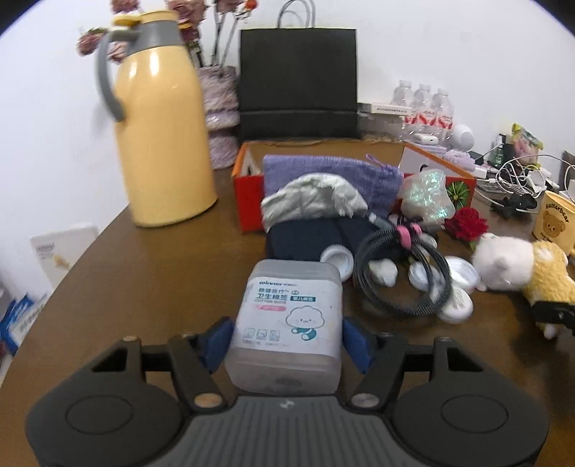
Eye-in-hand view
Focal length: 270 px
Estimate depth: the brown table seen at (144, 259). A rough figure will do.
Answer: 11 inches
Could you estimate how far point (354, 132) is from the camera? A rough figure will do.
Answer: 21 inches
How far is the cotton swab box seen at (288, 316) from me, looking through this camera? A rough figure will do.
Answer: 5 inches
